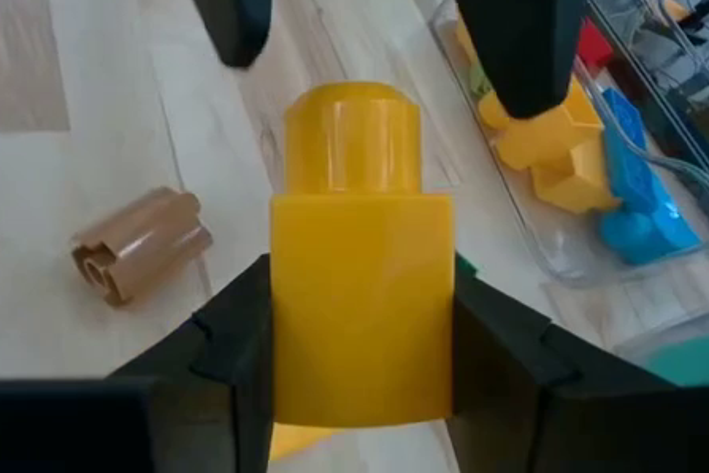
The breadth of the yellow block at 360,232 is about 31 mm.
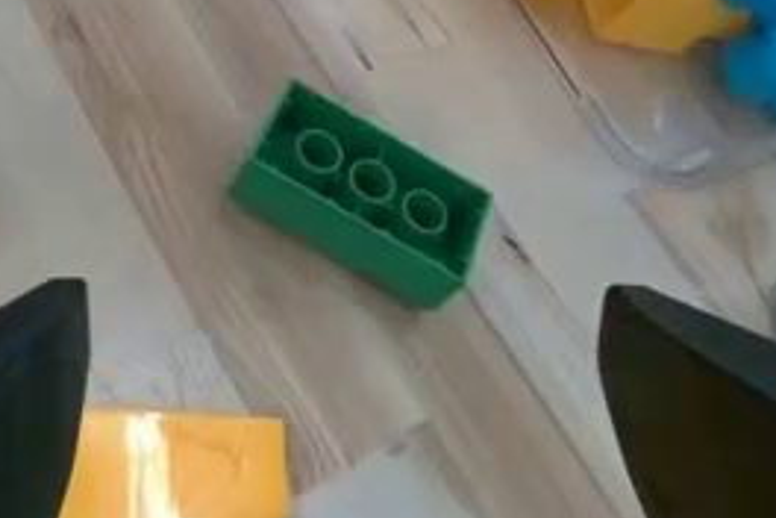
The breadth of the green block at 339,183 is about 37 mm.
